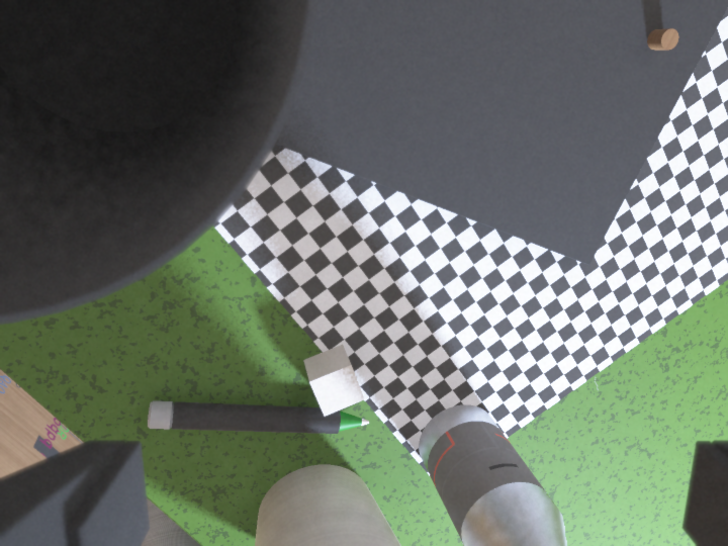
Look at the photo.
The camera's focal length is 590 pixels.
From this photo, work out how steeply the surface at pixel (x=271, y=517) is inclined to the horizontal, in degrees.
82°
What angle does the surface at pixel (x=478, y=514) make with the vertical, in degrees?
0°
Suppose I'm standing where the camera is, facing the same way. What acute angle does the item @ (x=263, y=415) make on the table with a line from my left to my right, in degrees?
11°
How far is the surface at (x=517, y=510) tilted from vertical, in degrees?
24°
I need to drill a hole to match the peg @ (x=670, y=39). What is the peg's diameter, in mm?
8 mm
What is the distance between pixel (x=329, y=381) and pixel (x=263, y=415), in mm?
38 mm
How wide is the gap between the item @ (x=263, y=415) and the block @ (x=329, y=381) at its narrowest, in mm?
6 mm
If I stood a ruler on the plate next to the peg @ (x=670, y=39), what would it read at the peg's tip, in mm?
9 mm
